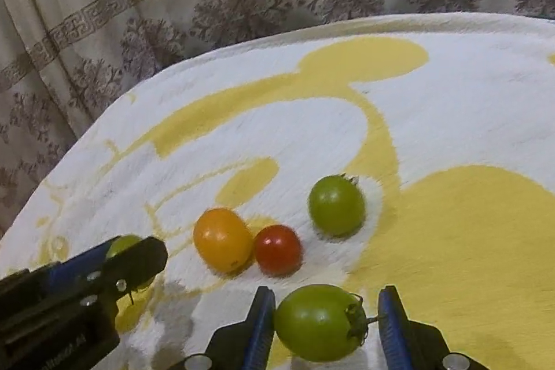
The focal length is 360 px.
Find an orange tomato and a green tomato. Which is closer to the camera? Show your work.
Orange tomato: pixel (223, 240), depth ≈ 20.4 cm
Green tomato: pixel (319, 321), depth ≈ 10.9 cm
Compare the depths: 10.9 < 20.4
Closer to the camera: green tomato
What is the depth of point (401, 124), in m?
0.276
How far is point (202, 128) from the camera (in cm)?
34.3
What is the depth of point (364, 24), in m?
0.420
